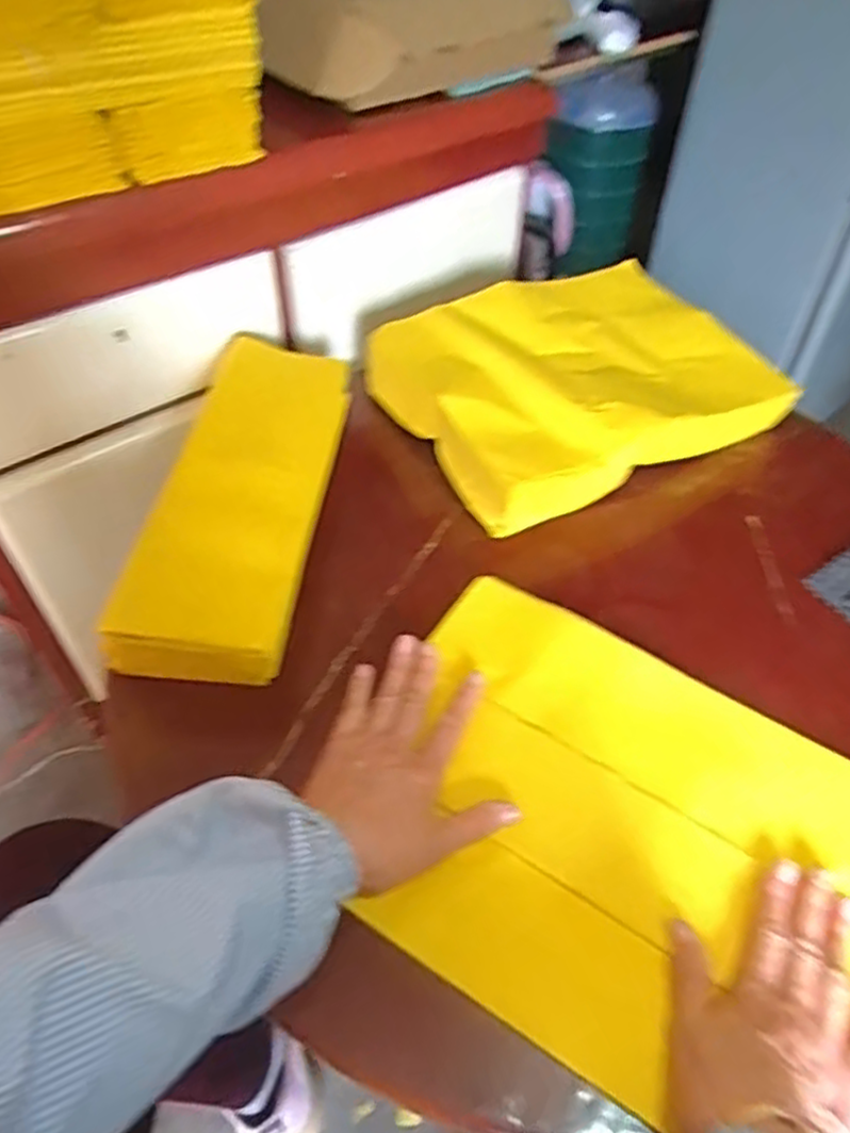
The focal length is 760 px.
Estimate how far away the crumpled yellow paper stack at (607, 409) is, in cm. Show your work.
Opposite edges: (366, 350), (798, 398)
Real span: about 45.5 cm
Span in the image = sqrt((798 - 366)^2 + (398 - 350)^2) = 435 px
Distance from the camera = focal length * real span / span in the image = 760 * 45.5 / 435 = 79.5 cm
